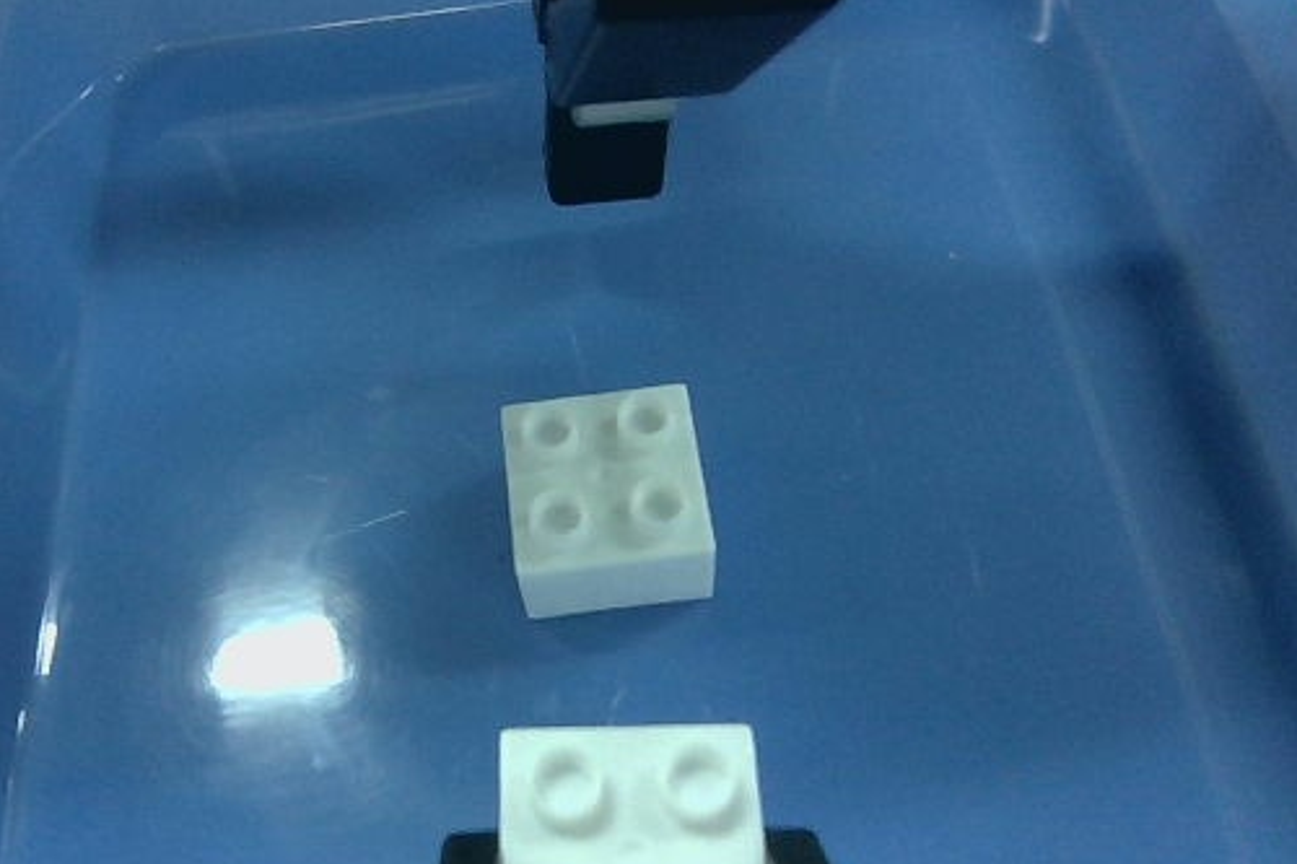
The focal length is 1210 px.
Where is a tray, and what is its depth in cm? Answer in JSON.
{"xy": [167, 647], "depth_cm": 21.2}
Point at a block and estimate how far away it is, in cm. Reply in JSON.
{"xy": [605, 491], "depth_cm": 19.6}
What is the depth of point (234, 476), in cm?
22.7
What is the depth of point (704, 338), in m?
0.232
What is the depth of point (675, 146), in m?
0.256
